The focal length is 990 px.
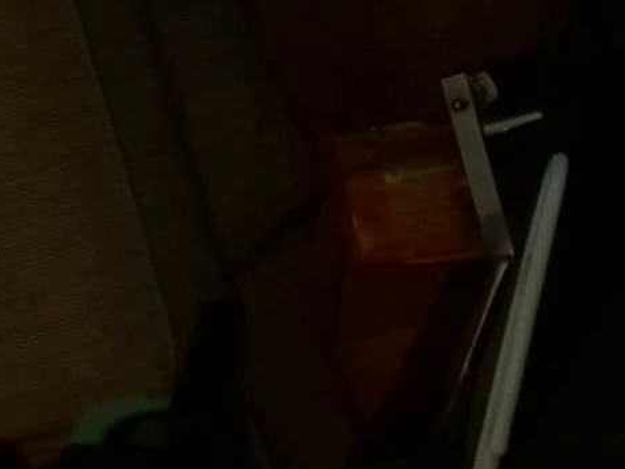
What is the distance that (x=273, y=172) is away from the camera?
3.098 ft

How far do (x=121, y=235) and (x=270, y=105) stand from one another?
0.38 m

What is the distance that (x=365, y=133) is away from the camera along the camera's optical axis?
1.00 metres

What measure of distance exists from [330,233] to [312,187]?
0.05 m

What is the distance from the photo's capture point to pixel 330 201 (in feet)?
3.46

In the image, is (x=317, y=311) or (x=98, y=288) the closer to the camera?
(x=98, y=288)

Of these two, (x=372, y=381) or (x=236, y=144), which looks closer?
(x=236, y=144)

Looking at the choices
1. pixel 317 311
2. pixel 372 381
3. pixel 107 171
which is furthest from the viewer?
pixel 372 381

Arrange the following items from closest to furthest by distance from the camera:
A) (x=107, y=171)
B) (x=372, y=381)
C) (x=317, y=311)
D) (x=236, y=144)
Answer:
1. (x=107, y=171)
2. (x=236, y=144)
3. (x=317, y=311)
4. (x=372, y=381)

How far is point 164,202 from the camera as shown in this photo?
26.63 inches

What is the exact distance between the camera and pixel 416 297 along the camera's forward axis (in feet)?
3.42

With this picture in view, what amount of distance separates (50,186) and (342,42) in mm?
474

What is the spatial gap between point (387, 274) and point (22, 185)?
0.51 metres

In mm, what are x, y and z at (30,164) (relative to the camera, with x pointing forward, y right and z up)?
(614, -173, 43)

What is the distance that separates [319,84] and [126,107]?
40.4 cm

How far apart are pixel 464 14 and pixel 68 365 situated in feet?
1.78

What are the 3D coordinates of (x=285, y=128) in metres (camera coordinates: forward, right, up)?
(1.008, -0.028, 0.108)

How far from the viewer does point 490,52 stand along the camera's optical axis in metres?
0.98

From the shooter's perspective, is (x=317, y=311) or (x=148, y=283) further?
(x=317, y=311)

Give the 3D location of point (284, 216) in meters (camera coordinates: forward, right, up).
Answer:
(0.948, -0.027, 0.017)

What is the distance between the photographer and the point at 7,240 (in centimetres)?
62.5

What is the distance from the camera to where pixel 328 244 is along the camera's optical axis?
3.431ft

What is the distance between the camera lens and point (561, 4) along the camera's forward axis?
950 mm
